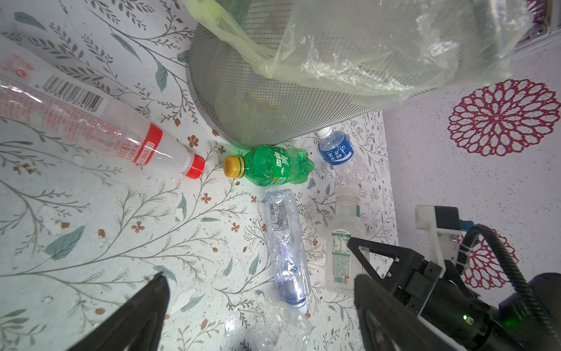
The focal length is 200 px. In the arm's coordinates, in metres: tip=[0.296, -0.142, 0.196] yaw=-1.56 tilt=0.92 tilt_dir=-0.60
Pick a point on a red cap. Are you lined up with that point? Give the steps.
Red cap: pixel (195, 167)
Where the gripper would land if lowered vertically: (173, 249)
Offset right in the image ≈ 0.010 m
Offset up in the image ≈ 0.094 m
Image right, in the arm's axes = (cos(yaw), sin(yaw)) = (cos(-1.56), sin(-1.56)) = (0.011, -1.000)
Image up, in the arm's axes = (-sin(yaw), cos(yaw)) = (1.000, 0.011)
Move = offset right × image right + offset up × image up = 0.010 × (0.011, -1.000) + 0.094 × (1.000, 0.011) = (0.094, -0.009) m
Goal = tip + move = (0.296, -0.142) + (0.094, -0.009) = (0.390, -0.151) m
Length of the move = √(0.094² + (-0.009)²) = 0.094 m
Lined up (within 0.02 m)? 0.094 ≥ 0.02, so no
